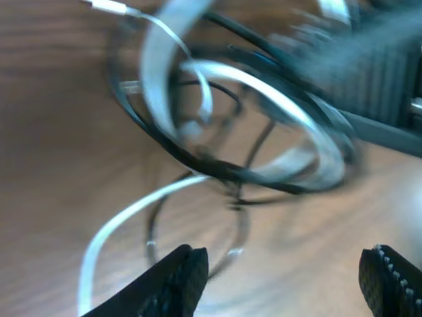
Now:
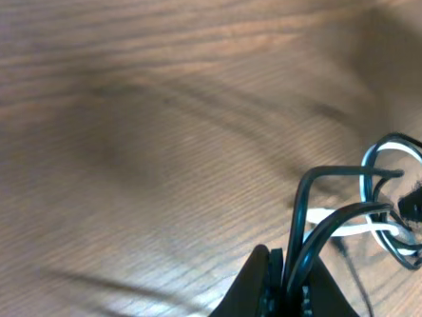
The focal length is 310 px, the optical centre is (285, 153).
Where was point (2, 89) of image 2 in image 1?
out of view
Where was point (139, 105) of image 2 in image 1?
[53, 87]
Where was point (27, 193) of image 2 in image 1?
out of view
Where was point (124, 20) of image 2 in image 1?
[41, 2]
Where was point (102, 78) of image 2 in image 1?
[12, 58]
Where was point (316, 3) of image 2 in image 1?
[248, 0]
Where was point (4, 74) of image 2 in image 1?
out of view
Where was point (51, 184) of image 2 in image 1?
out of view
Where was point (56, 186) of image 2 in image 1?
out of view
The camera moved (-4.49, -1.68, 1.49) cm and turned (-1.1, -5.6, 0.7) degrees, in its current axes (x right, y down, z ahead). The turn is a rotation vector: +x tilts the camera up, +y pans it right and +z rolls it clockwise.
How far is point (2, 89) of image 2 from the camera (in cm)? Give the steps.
In image 1: out of view, so can't triangulate
Depth ≈ 21.4 cm
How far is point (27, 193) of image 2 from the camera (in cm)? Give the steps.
In image 1: out of view, so can't triangulate
Depth ≈ 20.7 cm
